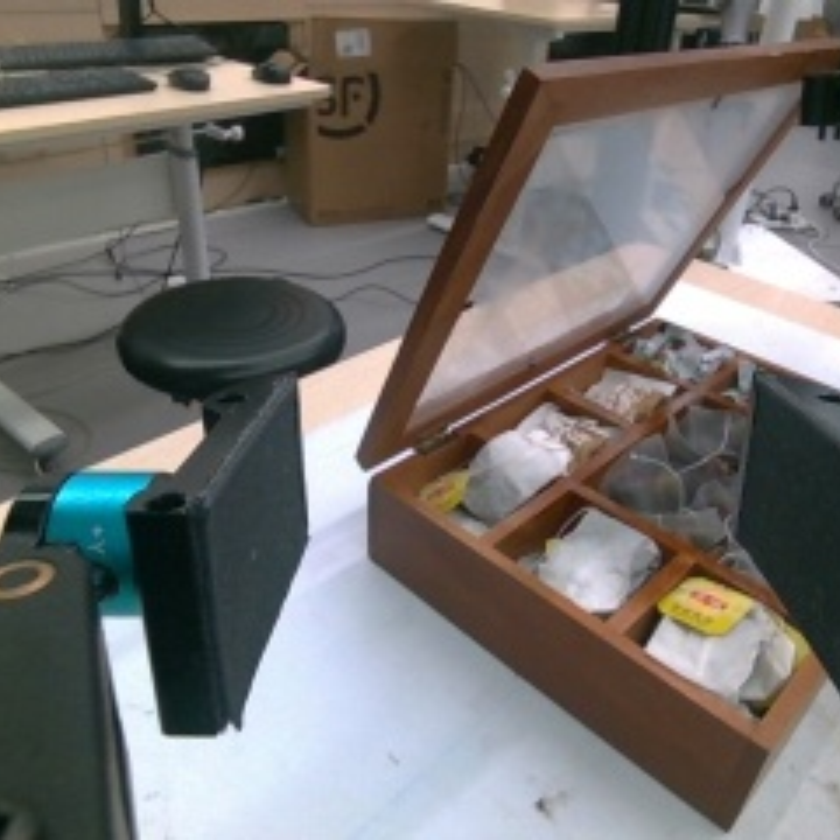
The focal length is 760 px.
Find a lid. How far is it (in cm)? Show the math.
Position in the image: (638, 138)
Endpoints: (395, 453), (693, 51)
Size in pixels = √((693 − 395)² + (453 − 51)²) = 500 px
Actual size ≈ 20.5 cm
Distance from the camera = focal length × actual size ÷ size in pixels = 760 × 20.5 ÷ 500 = 31.2 cm
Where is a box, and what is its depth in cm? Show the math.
Position in the image: (369, 141)
Endpoints: (288, 118), (446, 125)
Size in pixels = √((446 − 288)² + (125 − 118)²) = 158 px
Actual size ≈ 53.8 cm
Distance from the camera = focal length × actual size ÷ size in pixels = 760 × 53.8 ÷ 158 = 258.8 cm
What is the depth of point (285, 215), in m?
2.707
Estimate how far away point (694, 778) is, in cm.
26.9
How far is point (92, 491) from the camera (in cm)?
8.1
